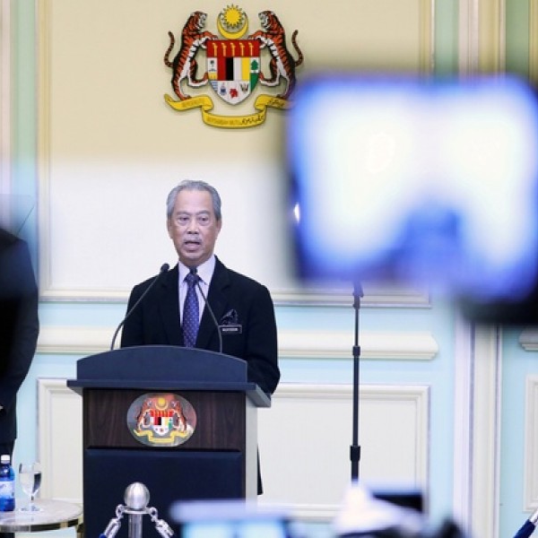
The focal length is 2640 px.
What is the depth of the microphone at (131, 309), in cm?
680.1
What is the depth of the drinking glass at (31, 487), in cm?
839.8
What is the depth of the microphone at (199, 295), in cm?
681.2
